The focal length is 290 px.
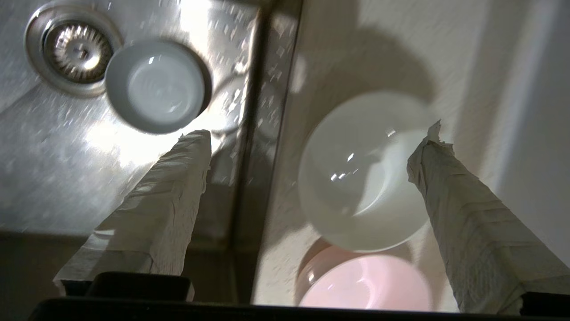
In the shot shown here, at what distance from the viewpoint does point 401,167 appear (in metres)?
0.285

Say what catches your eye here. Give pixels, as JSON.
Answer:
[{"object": "pink bowl", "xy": [365, 285]}, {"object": "mint-white bowl", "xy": [365, 171]}, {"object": "sink", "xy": [53, 169]}, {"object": "drain strainer", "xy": [76, 46]}, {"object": "stainless steel bowl", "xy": [156, 87]}, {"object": "counter", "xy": [449, 53]}]
